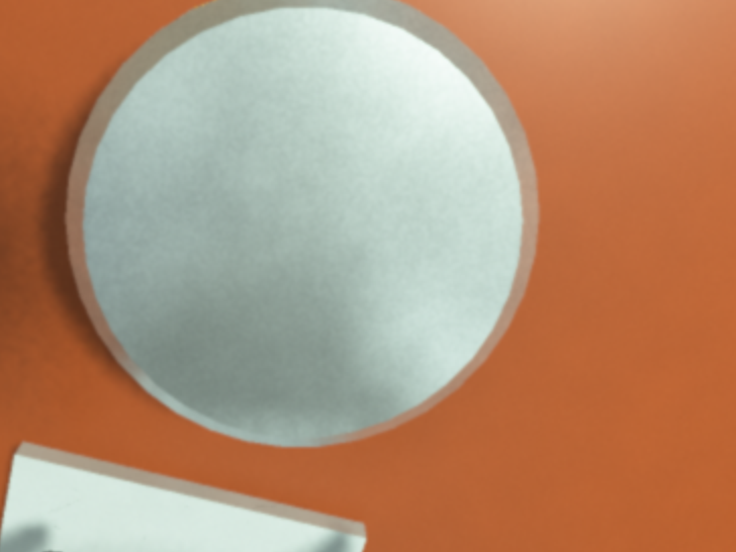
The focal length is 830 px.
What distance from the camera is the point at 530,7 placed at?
0.17 metres

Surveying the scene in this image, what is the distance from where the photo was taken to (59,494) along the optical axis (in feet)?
0.61

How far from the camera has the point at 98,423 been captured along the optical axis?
0.623ft

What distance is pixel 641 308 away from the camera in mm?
195

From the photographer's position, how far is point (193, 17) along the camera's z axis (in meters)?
0.14

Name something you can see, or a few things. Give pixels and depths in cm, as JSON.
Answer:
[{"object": "can", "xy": [302, 213], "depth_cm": 14.5}]

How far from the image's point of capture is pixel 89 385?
0.19 meters

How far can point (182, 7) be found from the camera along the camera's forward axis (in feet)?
0.55

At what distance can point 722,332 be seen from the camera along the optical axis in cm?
19.8
